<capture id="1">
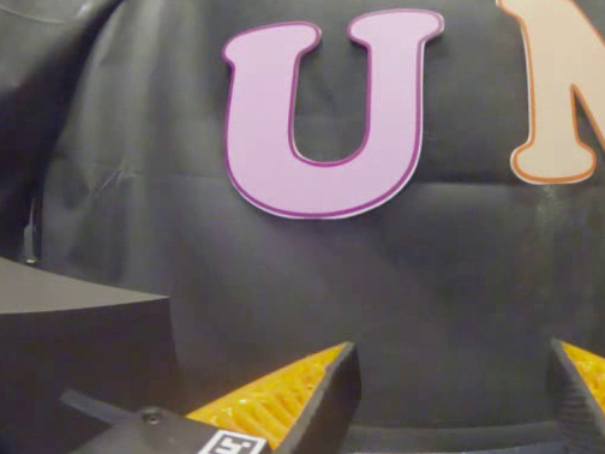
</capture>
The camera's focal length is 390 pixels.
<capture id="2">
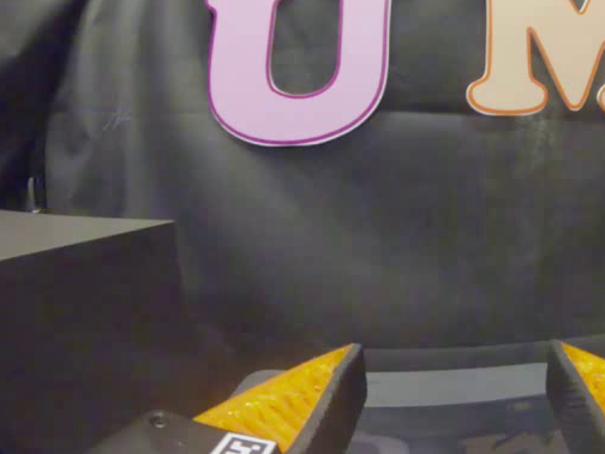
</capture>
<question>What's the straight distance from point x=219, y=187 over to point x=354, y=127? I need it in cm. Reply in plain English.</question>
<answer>Point x=219, y=187 and point x=354, y=127 sit about 20.6 cm from each other.</answer>
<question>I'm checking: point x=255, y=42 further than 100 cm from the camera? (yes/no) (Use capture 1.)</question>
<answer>no</answer>
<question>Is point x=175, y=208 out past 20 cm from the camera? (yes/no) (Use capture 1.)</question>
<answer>yes</answer>
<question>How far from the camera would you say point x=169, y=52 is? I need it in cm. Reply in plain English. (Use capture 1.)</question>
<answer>Looking through the camera, point x=169, y=52 is about 52.5 cm away.</answer>
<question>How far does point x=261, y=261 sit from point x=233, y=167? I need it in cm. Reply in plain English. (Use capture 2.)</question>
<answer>The Euclidean distance from point x=233, y=167 to point x=261, y=261 measures 14.5 cm.</answer>
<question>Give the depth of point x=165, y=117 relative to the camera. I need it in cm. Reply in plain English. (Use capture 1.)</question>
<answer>Looking through the camera, point x=165, y=117 is about 51.5 cm away.</answer>
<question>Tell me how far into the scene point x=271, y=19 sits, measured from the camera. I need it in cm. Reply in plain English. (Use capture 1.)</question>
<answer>As far as I can tell, point x=271, y=19 is 48.4 cm from the camera.</answer>
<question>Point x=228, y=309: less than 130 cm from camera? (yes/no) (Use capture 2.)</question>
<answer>yes</answer>
